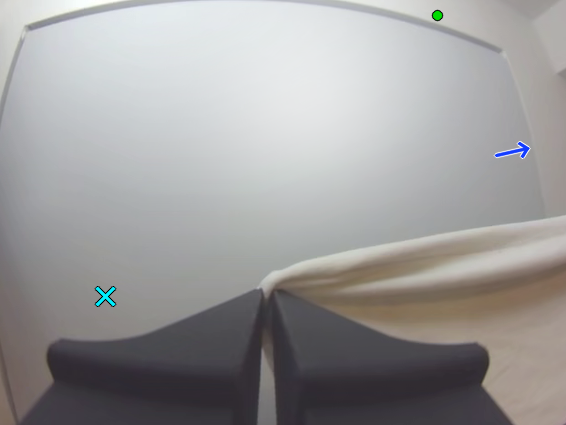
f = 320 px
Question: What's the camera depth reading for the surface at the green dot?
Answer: 0.928 m

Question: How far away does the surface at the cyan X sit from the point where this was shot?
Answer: 0.633 m

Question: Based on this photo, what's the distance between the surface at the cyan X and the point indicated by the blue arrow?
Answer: 1.463 m

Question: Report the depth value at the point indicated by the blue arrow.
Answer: 0.927 m

